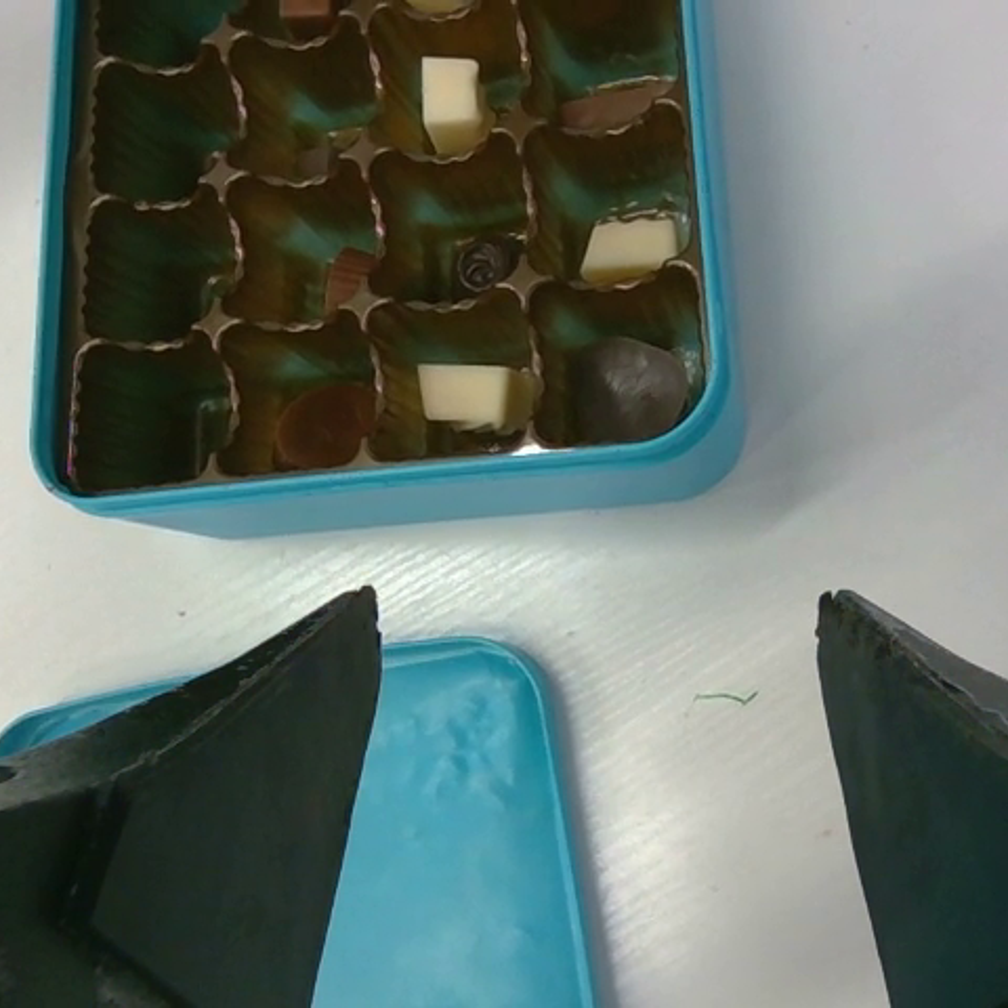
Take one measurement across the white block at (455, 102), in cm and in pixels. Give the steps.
Physical size ~ 2.6 cm
Edges: (455, 59), (455, 154)
Size in the image = 154 - 59 = 95 px
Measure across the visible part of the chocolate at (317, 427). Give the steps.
Physical size ~ 2.6 cm
Edges: (278, 427), (372, 427)
Size in the image = 372 - 278 = 94 px
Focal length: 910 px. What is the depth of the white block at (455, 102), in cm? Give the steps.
Distance = focal length * physical size / size in the image = 910 * 2.6 / 95 = 24.9 cm
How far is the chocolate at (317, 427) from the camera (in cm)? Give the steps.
Distance = focal length * physical size / size in the image = 910 * 2.6 / 94 = 25.2 cm
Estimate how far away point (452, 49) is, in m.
0.254
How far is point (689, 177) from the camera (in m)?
0.218
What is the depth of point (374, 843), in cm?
25.8
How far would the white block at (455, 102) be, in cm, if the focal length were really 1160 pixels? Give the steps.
Distance = focal length * physical size / size in the image = 1160 * 2.6 / 95 = 31.7 cm
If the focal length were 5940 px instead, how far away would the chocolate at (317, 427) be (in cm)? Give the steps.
Distance = focal length * physical size / size in the image = 5940 * 2.6 / 94 = 164.3 cm
